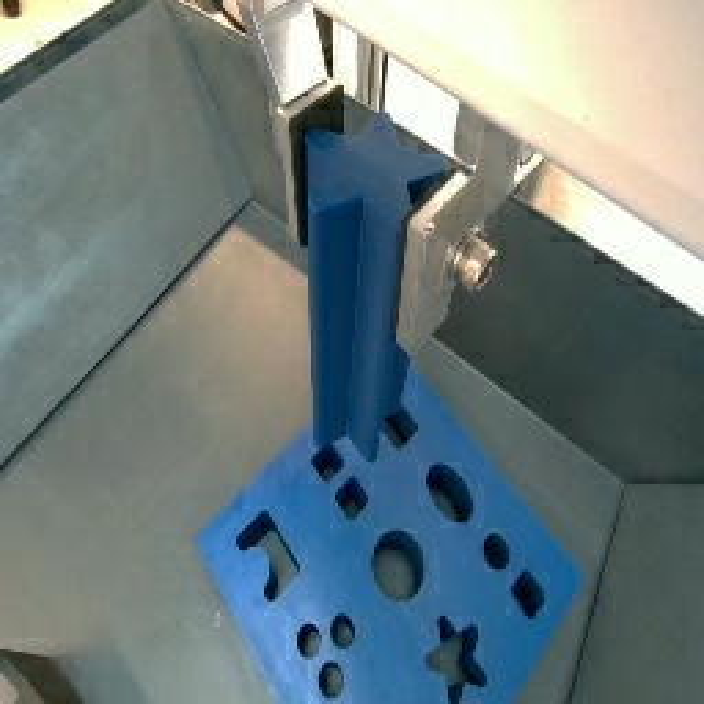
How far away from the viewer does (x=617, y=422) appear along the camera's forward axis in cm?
40.5

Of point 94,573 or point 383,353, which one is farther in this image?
point 94,573

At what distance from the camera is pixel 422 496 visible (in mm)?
373

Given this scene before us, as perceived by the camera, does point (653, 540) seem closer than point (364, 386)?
No

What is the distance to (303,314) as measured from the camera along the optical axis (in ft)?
1.667

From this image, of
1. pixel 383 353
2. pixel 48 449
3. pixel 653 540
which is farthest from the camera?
pixel 48 449

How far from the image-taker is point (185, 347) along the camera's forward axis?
1.597ft

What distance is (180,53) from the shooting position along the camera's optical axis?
0.526 metres

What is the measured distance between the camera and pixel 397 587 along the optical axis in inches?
15.15

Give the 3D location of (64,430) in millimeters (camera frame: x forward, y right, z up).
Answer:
(444, -291, -62)

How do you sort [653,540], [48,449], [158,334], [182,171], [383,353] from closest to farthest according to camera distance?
[383,353]
[653,540]
[48,449]
[158,334]
[182,171]

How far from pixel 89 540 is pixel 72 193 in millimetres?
273

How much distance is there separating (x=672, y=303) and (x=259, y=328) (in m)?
0.391

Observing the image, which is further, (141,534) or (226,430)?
(226,430)

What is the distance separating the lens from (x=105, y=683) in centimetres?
35.5

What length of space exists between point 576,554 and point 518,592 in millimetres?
78

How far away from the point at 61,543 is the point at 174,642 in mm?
134

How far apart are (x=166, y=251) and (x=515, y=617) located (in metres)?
0.464

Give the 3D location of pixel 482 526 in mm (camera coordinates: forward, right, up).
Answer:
(364, 118, -112)

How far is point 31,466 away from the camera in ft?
1.403

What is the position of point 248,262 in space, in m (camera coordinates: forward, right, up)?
(0.538, -0.119, 0.084)

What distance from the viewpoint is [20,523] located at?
0.406 m

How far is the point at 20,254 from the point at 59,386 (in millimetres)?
107
